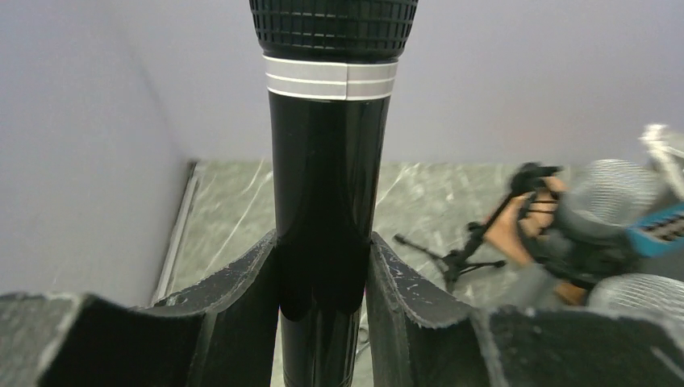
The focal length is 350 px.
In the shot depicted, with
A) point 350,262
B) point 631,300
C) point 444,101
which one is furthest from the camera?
point 444,101

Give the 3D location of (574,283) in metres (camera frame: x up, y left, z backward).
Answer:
(-0.067, -0.179, -0.264)

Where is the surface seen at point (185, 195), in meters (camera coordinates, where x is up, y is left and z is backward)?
(0.000, 0.314, -0.699)

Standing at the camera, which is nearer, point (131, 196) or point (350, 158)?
point (350, 158)

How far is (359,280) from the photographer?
0.120 metres

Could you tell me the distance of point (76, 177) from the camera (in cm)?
42.2

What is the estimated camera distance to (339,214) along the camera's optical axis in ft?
0.331

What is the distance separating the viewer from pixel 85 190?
43.6cm

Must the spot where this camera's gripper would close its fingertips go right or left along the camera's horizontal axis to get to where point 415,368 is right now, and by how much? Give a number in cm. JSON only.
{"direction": "right", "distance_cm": 1.8}

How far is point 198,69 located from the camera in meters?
0.570

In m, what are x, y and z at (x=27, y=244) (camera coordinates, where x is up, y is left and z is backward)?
(-0.050, 0.321, -0.353)

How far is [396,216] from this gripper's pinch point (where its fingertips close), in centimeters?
52.9

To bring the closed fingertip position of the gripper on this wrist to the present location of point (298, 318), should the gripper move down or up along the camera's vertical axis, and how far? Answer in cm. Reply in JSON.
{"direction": "down", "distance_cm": 2.6}

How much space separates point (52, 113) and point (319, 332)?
0.435 meters

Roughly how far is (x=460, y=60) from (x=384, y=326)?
568mm

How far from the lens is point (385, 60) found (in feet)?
0.276

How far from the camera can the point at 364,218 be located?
107mm

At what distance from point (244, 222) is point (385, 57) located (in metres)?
0.604

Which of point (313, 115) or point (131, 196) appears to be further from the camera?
point (131, 196)

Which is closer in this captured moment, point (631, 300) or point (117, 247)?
point (631, 300)

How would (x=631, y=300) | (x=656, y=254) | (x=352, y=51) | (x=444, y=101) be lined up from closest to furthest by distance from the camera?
(x=352, y=51)
(x=631, y=300)
(x=656, y=254)
(x=444, y=101)

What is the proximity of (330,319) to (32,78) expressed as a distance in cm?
43.3

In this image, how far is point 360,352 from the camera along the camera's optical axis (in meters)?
0.529

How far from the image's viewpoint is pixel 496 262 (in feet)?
1.996

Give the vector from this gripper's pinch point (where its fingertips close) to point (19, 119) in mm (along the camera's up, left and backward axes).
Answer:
(94, 317, -197)

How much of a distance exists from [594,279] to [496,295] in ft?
1.129

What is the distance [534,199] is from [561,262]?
72 millimetres
